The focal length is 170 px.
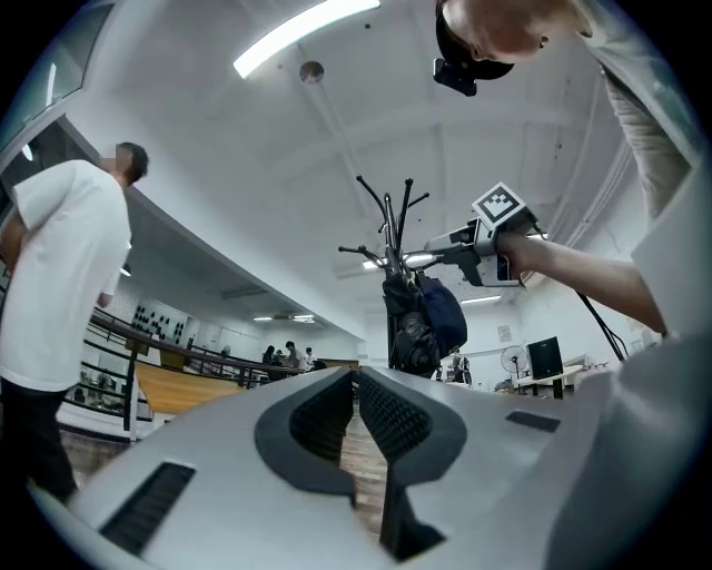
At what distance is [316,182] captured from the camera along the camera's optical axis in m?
2.639

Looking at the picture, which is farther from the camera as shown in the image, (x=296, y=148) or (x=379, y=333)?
(x=379, y=333)

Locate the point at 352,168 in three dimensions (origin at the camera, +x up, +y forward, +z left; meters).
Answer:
(1.895, 2.445, 0.060)

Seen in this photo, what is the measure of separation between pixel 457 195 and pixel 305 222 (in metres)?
3.093

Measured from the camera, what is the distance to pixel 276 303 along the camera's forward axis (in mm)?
5979

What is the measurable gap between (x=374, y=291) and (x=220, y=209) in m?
4.576

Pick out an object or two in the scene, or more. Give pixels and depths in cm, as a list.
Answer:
- rack (393, 224): 56.9 cm

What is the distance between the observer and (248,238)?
228.1cm

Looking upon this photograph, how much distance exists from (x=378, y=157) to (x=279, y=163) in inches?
63.64

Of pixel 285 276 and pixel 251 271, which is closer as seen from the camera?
pixel 251 271

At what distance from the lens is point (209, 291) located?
15.005 feet

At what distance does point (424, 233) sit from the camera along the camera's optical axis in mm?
3505

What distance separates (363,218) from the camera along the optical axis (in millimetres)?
3299

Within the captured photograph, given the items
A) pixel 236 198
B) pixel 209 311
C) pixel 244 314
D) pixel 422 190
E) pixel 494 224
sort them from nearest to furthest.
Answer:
pixel 494 224
pixel 236 198
pixel 422 190
pixel 209 311
pixel 244 314

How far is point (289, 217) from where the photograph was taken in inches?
126.54

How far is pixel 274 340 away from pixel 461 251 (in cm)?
737.7

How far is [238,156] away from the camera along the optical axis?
1.911 metres

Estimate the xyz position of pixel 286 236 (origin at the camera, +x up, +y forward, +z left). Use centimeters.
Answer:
(96.0, 320.3, 140.8)
